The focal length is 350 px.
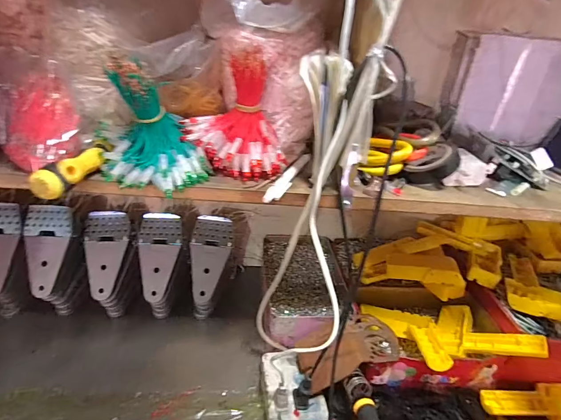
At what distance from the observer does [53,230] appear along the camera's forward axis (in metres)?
0.534

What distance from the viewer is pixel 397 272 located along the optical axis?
22.32 inches

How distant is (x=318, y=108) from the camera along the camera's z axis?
0.327 metres

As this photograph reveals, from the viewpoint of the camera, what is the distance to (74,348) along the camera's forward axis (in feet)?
1.711

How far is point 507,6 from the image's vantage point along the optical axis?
0.495 m

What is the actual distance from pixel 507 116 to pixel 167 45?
0.485m

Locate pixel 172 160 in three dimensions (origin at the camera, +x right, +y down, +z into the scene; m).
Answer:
(-0.108, -0.049, 0.345)

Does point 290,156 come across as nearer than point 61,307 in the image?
Yes

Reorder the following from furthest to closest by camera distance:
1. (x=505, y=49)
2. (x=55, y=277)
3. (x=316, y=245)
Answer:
1. (x=55, y=277)
2. (x=505, y=49)
3. (x=316, y=245)

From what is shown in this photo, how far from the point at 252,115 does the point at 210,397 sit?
38.0 centimetres

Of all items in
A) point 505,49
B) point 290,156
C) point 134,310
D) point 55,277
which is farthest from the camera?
point 134,310

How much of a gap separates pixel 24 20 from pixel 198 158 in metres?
0.241

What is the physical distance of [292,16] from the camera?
0.322m

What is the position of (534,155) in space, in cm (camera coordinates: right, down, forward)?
(33.4, -7.2, 45.7)

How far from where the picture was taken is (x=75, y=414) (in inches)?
17.36

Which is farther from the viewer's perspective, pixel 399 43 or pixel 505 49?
pixel 399 43

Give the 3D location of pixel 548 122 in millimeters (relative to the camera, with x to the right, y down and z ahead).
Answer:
(404, -132, 525)

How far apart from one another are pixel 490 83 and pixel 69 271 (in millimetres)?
706

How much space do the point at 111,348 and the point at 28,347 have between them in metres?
0.113

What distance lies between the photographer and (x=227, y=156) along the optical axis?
35.9 centimetres

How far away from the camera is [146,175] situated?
0.336 m

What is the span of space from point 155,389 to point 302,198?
1.140ft

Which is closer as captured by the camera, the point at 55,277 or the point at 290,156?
the point at 290,156
